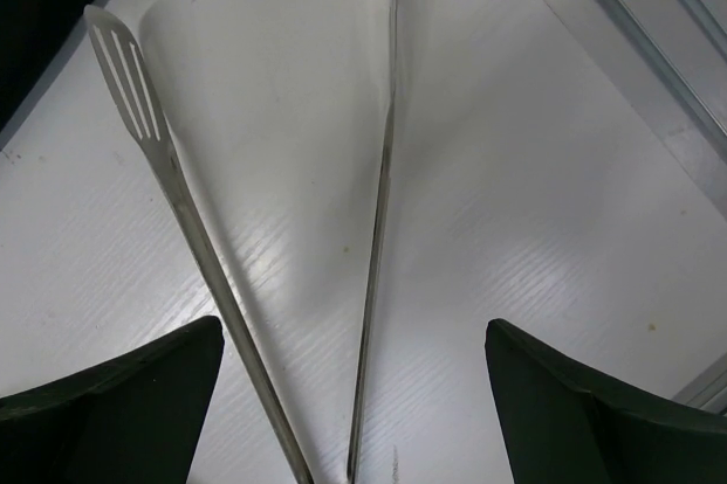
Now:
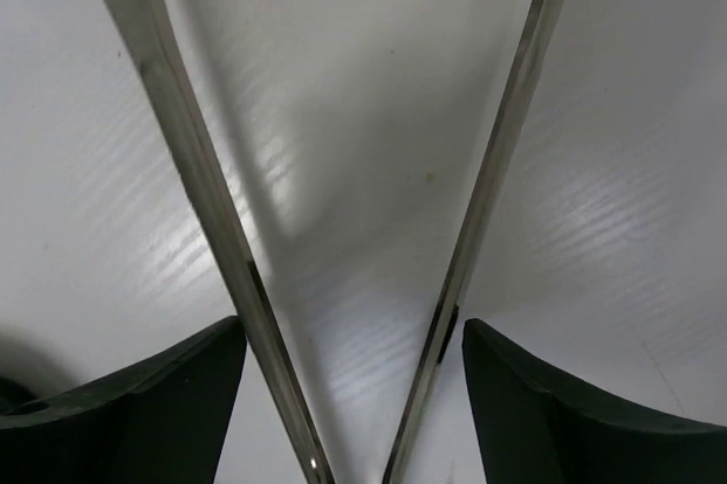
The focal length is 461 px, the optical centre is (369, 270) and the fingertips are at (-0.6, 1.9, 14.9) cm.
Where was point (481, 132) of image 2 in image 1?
[371, 217]
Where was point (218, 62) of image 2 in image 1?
[213, 199]
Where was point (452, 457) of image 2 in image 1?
[393, 443]
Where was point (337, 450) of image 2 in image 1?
[311, 451]
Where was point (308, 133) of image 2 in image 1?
[269, 233]
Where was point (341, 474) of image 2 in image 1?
[316, 471]
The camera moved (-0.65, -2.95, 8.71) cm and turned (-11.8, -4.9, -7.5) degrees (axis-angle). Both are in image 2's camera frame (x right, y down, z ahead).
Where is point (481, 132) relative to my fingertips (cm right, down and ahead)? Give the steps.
In image 1: (371, 217)
Lens distortion: small
Without the rotation = (371, 217) rotated by (11.8, 4.9, 7.5) degrees = (425, 120)
Disparity in x = 425 - 481 = -56 px
Pixels from centre = 425 - 369 = 56 px
Depth = (focal length * move right - pixels from centre * move ahead) / disparity = (461 * (-0.65) - 56 * 8.71) / (-56) = (-299.65 - 487.76) / (-56) = -787.41 / (-56) = 14.1 cm
Right of the camera = (x - centre x) * depth / focal length = (481 - 369) * 14.1 / 461 = 3.4 cm
Down from the camera = (y - centre y) * depth / focal length = (132 - 270) * 14.1 / 461 = -4.2 cm
From the fingertips = (right, down, depth) - fingertips = (3.4, -4.2, 14.1) - (-0.6, 1.9, 14.9) = (4.0, -6.1, -0.8) cm
If I closed now, would that point be between the fingertips? no
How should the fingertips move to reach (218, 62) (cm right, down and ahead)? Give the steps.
In image 1: (213, 199)
Lens distortion: small
Without the rotation = (213, 199) rotated by (11.8, 4.9, 7.5) degrees = (265, 82)
Disparity in x = 265 - 218 = 47 px
Pixels from centre = 265 - 369 = -104 px
Depth = (focal length * move right - pixels from centre * move ahead) / disparity = (461 * (-0.65) - (-104) * 8.71) / 47 = (-299.65 - (-905.84)) / 47 = 606.19 / 47 = 12.9 cm
Right of the camera = (x - centre x) * depth / focal length = (218 - 369) * 12.9 / 461 = -4.2 cm
Down from the camera = (y - centre y) * depth / focal length = (62 - 270) * 12.9 / 461 = -5.8 cm
From the fingertips = (right, down, depth) - fingertips = (-4.2, -5.8, 12.9) - (-0.6, 1.9, 14.9) = (-3.6, -7.7, -2.0) cm
If I closed now, would that point be between the fingertips? no
